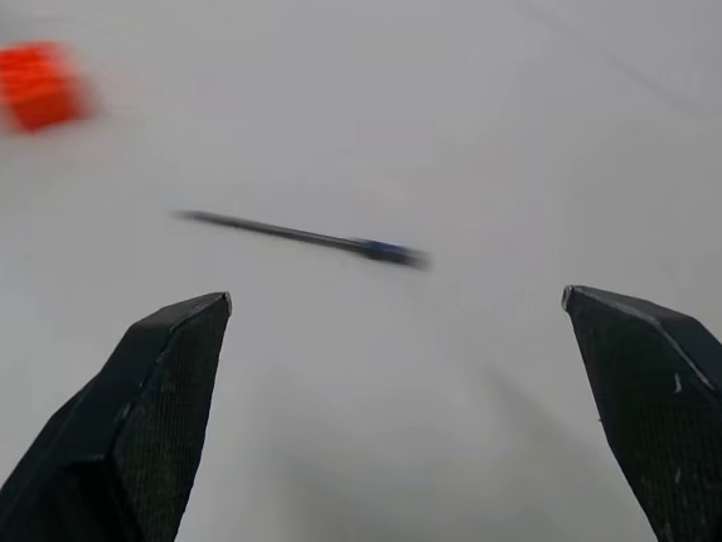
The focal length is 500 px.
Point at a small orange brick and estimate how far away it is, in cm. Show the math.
Location: (29, 78)
Opposite edges: (20, 45), (41, 128)
Apparent size = √((41 - 20)² + (128 - 45)²) = 86 px
Real size ≈ 4.0 cm
Depth = focal length · real size / apparent size = 500 · 4.0 / 86 = 23.3 cm
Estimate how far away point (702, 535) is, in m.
0.063
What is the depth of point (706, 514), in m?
0.062
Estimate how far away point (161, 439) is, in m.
0.067
